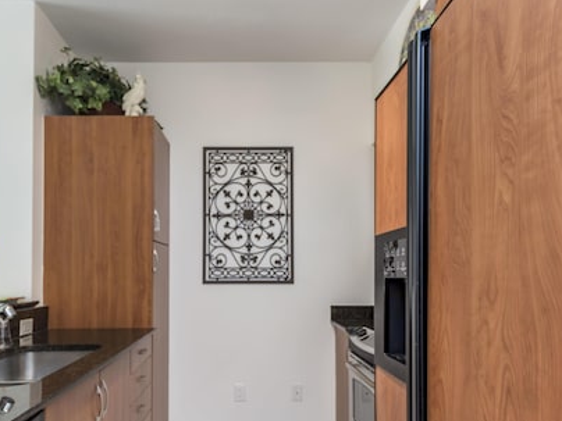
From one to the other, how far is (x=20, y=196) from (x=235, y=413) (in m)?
1.87

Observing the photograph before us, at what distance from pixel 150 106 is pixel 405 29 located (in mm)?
1704

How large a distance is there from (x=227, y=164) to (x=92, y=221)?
39.4 inches

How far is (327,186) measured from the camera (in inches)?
124

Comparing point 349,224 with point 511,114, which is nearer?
point 511,114

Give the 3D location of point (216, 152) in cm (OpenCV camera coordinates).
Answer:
(-44, -39, 313)

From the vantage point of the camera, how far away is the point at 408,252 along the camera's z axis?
95 centimetres

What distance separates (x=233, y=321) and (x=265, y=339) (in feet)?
0.81

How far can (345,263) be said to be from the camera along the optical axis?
10.2ft

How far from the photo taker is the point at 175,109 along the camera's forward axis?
316 cm

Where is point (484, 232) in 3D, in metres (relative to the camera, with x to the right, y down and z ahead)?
(0.30, 0.03, 0.69)

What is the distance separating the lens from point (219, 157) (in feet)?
10.2

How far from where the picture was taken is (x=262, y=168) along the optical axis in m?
3.14

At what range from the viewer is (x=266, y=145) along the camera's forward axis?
3154 millimetres

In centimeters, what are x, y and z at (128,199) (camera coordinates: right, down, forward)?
(-83, -6, 249)

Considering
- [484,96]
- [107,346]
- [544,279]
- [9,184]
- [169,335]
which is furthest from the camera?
[169,335]

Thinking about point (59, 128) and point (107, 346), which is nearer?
point (107, 346)

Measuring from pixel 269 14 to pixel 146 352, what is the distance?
6.40ft

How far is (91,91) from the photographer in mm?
2496

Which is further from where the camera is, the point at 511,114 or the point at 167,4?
the point at 167,4

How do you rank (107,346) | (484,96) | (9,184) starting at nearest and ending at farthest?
(484,96)
(107,346)
(9,184)

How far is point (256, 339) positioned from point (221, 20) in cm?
199

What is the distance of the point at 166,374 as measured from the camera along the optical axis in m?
2.87
